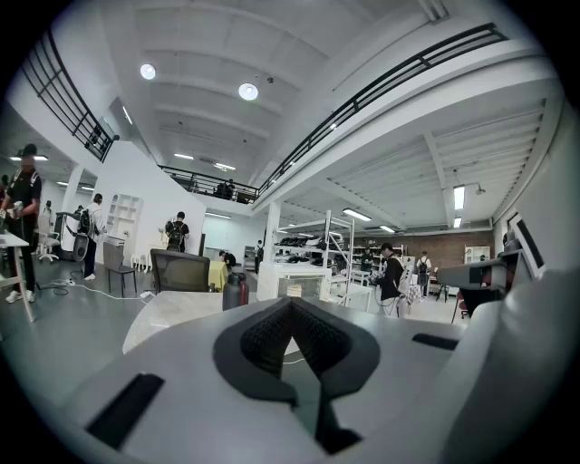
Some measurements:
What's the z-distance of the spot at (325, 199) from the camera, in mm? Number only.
3741
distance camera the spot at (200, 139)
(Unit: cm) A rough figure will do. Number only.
480
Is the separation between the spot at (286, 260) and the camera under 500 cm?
Yep
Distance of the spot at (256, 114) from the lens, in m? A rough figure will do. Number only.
4.04
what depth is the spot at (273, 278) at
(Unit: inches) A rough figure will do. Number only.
26
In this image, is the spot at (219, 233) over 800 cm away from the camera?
Nope
